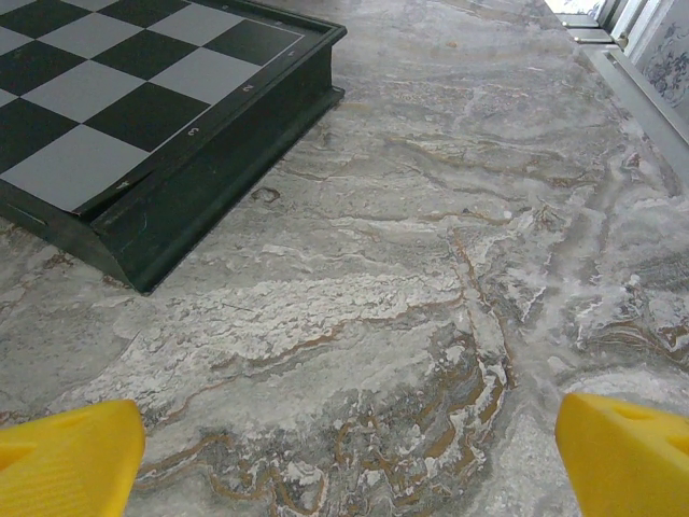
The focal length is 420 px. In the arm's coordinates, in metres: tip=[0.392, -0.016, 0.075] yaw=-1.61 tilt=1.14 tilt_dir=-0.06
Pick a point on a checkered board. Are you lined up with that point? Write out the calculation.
Checkered board: at (115, 86)
Spot straight below the gripper: (344, 480)
Offset right in the image: about -0.110 m
Offset up in the image: about 0.160 m
Image right, in the arm's axes = (cos(yaw), sin(yaw)) = (cos(-1.61), sin(-1.61)) = (-0.039, -0.999)
Image up, in the arm's axes = (-sin(yaw), cos(yaw)) = (0.999, -0.039)
Move = offset right * image right + offset up * image up = -0.110 * (-0.039, -0.999) + 0.160 * (0.999, -0.039) = (0.164, 0.104) m
New position = tip + move = (0.392, -0.016) + (0.164, 0.104) = (0.556, 0.088) m
Length of the move = sqrt(0.164^2 + 0.104^2) = 0.194 m
Lined up (within 0.02 m)? 0.194 >= 0.02, so no
